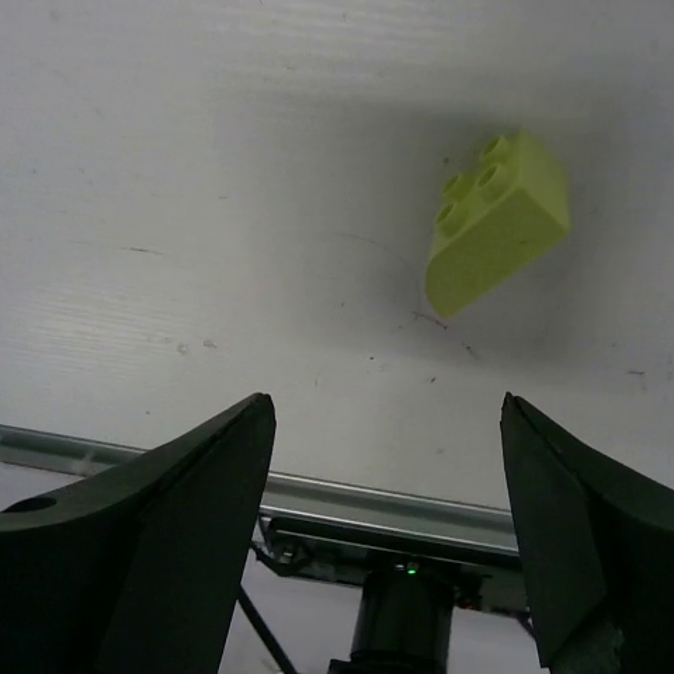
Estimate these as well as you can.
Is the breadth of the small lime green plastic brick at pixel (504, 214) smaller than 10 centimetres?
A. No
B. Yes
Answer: B. Yes
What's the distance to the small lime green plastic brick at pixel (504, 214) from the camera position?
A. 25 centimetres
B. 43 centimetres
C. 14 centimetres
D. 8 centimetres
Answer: C. 14 centimetres
